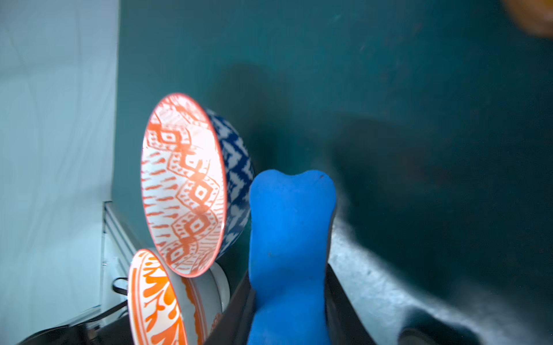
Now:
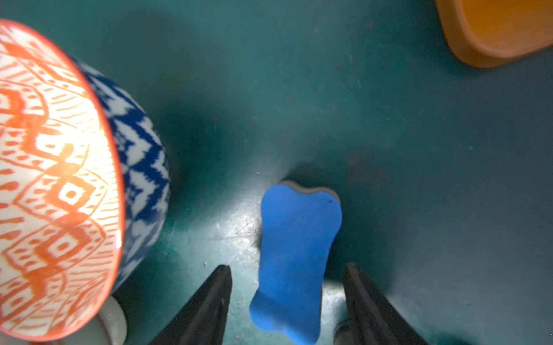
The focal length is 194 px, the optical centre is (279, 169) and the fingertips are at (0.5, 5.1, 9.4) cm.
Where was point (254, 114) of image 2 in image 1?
[312, 126]
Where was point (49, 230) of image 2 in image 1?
[190, 215]
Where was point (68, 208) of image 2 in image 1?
[199, 202]
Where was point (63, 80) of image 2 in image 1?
[198, 120]
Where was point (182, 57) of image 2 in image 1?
[262, 92]
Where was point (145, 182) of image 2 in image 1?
[238, 180]
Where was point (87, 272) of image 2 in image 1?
[208, 243]
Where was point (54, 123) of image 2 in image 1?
[194, 147]
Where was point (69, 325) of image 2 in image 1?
[199, 270]
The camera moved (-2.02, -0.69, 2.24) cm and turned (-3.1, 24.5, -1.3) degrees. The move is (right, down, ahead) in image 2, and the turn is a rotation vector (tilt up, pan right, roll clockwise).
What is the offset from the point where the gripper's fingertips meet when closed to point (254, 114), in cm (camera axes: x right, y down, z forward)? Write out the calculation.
In image 1: (312, 126)
Lens distortion: small
Corrected for the turn = (312, 126) rotated by (3.1, -24.5, 1.3) degrees = (229, 114)
Parallax in x = 229 − 254 = -25 px
Pixels from centre = 229 − 279 = -50 px
Depth = (focal length × move right − pixels from centre × move ahead) / parallax = (194 × (-2.02) − (-50) × 2.24) / (-25) = (-391.88 − (-112)) / (-25) = -279.88 / (-25) = 11.2 cm
Right of the camera ≈ -1.5 cm
Down from the camera ≈ -3.0 cm
Offset = (right, down, depth) − fingertips = (-1.5, -3.0, 11.2) − (0.5, 5.1, 9.4) = (-2.0, -8.1, 1.8) cm
Would closing now pinch that exact spot? no
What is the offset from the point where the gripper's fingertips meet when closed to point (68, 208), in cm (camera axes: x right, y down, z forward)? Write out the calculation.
In image 1: (199, 202)
Lens distortion: small, but non-square pixels can throw off triangulation
Depth ≈ 11.6 cm
Right of the camera ≈ -12.7 cm
Down from the camera ≈ 2.2 cm
Offset = (right, down, depth) − fingertips = (-12.7, 2.2, 11.6) − (0.5, 5.1, 9.4) = (-13.2, -2.9, 2.2) cm
Would closing now pinch that exact spot? no
